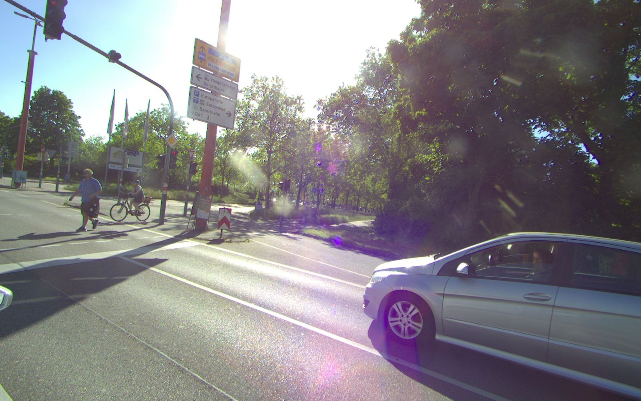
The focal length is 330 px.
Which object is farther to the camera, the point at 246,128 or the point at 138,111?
the point at 138,111

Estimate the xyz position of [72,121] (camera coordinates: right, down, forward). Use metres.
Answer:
(-42.67, -14.41, 56.37)

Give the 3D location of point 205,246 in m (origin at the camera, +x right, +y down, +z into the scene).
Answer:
(-3.41, 1.05, 9.65)

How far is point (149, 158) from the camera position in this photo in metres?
39.5

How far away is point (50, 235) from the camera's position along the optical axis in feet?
27.4

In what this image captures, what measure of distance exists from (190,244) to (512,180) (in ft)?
46.9

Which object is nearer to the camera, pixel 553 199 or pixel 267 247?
pixel 267 247

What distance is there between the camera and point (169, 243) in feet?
31.2

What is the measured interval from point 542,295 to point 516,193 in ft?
45.4

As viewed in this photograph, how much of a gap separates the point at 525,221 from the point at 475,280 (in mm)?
10877

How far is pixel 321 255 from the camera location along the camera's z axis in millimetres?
11292

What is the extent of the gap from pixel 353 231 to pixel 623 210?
13278 millimetres

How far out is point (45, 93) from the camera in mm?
53710

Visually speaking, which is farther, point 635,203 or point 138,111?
point 138,111

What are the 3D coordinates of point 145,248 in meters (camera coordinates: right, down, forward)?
(-4.38, 0.94, 8.15)

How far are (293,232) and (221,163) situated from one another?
39.5 meters

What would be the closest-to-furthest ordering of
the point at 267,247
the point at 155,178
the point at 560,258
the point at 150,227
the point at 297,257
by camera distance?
the point at 560,258, the point at 297,257, the point at 267,247, the point at 150,227, the point at 155,178

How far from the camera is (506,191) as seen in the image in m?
16.4

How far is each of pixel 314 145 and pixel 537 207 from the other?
22.8 m

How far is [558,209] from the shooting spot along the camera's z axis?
1497 cm

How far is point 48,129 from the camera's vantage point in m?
50.7

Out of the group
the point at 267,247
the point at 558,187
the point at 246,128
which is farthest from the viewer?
the point at 246,128

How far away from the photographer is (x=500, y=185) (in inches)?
610
